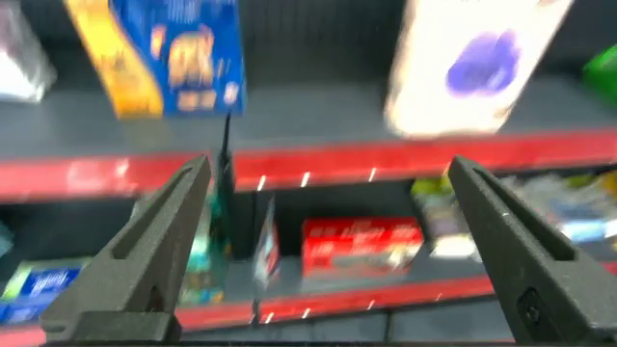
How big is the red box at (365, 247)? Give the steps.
Physical size ≈ 23.7 cm
Opposite edges: (303, 247), (419, 247)
Apparent size = 419 − 303 = 116 px
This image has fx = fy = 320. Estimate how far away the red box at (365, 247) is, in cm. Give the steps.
Distance = focal length × physical size / apparent size = 320 × 23.7 / 116 = 65.4 cm
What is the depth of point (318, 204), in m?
0.820
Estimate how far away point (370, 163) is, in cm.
39.1
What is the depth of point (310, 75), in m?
0.498
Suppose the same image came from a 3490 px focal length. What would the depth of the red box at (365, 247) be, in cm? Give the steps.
Distance = focal length × physical size / apparent size = 3490 × 23.7 / 116 = 713.0 cm
